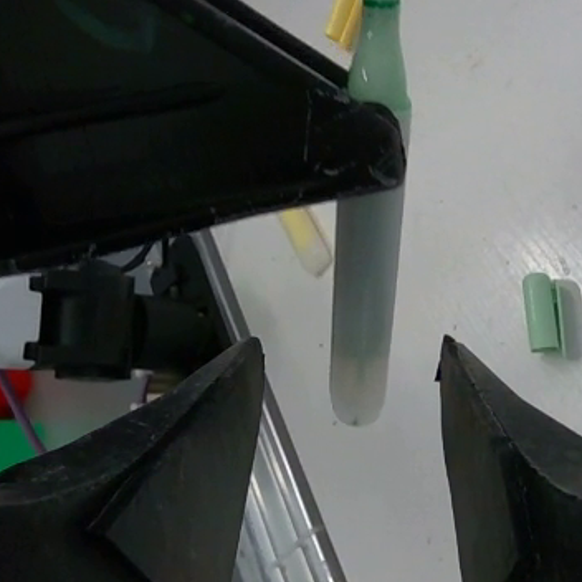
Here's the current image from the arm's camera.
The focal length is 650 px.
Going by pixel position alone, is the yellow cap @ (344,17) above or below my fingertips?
In the photo, the yellow cap @ (344,17) is above the fingertips.

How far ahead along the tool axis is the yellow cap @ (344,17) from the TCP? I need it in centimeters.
37.1 cm.

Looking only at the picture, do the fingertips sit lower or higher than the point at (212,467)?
In the picture, the fingertips appear higher than the point at (212,467).

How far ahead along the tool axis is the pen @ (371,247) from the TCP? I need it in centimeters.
1.1 cm.

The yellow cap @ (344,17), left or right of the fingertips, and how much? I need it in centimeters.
About 1.8 cm left, I think.

